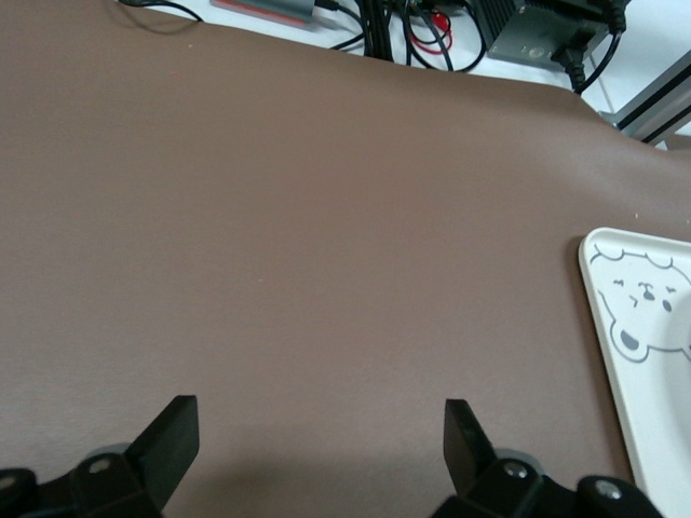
Which of the two, the point at (462, 474) or the point at (21, 288), is further from the camera?
point at (21, 288)

Is the point at (175, 417) out past 20 cm from the camera?
Nope

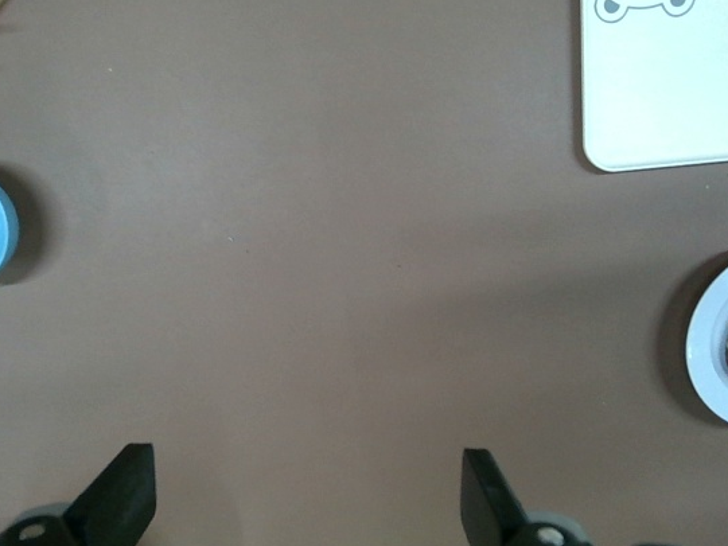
Which of the two, the point at (502, 375) or the point at (509, 499), is further from the camera?
point at (502, 375)

Is the point at (561, 176) out past 80 cm from the camera?
Nope

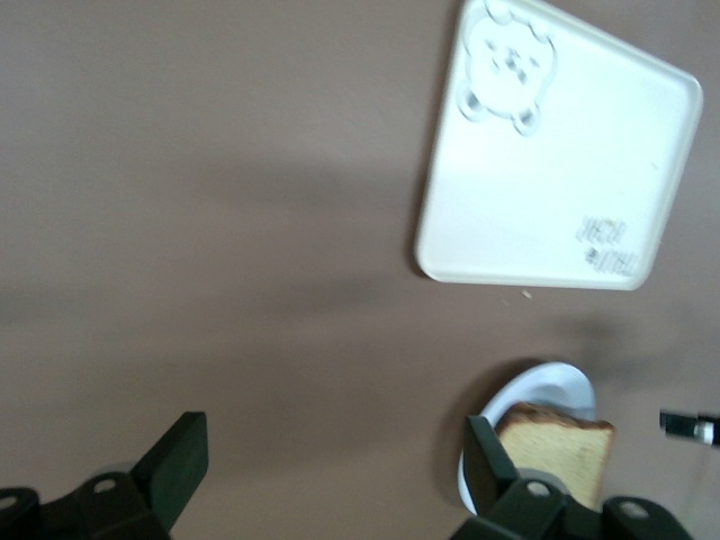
Which of the two, the point at (181, 467) or the point at (122, 379), is further from the camera?
point at (122, 379)

Is the point at (311, 25) out past 40 cm from the camera?
Nope

